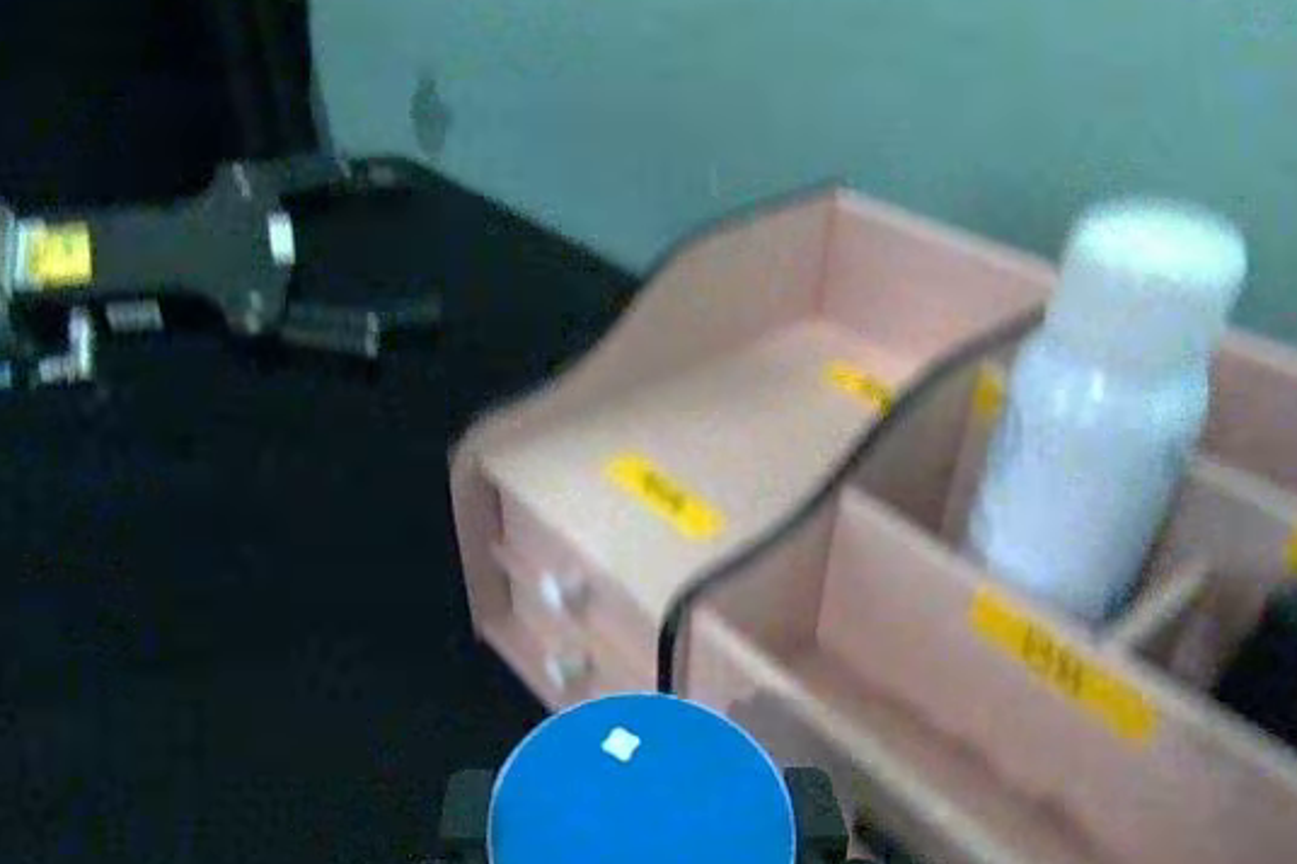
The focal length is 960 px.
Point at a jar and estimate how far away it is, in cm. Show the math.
Position in the image: (640, 841)
Endpoints: (487, 859), (794, 846)
Size in the image = sqrt((794 - 487)^2 + (859 - 846)^2) = 307 px
Real size: about 4.6 cm
Depth = focal length * real size / size in the image = 960 * 4.6 / 307 = 14.4 cm
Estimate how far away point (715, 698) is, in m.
0.266
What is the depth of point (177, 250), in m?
0.349
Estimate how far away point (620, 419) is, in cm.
34.9
